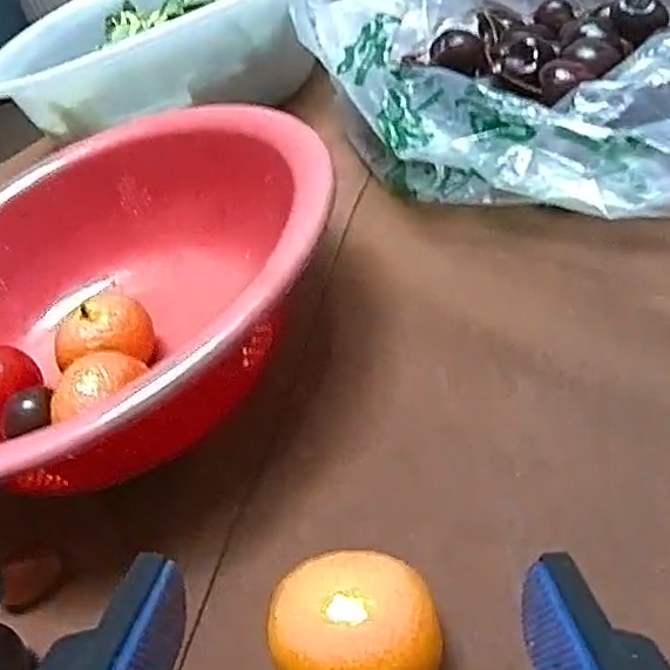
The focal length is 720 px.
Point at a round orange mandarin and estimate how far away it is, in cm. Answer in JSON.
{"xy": [356, 634], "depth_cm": 14.2}
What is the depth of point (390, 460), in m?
0.21
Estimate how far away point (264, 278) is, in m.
0.19
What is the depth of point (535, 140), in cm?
23.4
